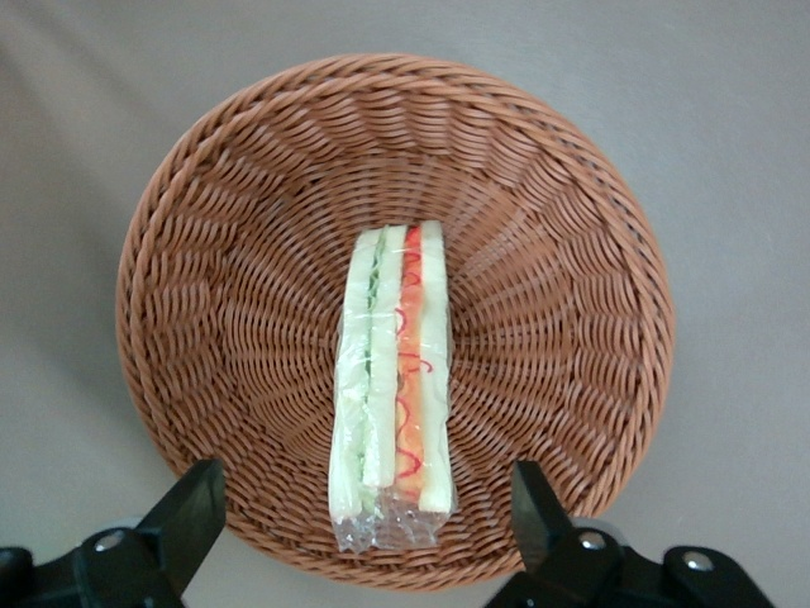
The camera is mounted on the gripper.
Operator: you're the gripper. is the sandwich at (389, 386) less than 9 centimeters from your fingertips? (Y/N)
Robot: Y
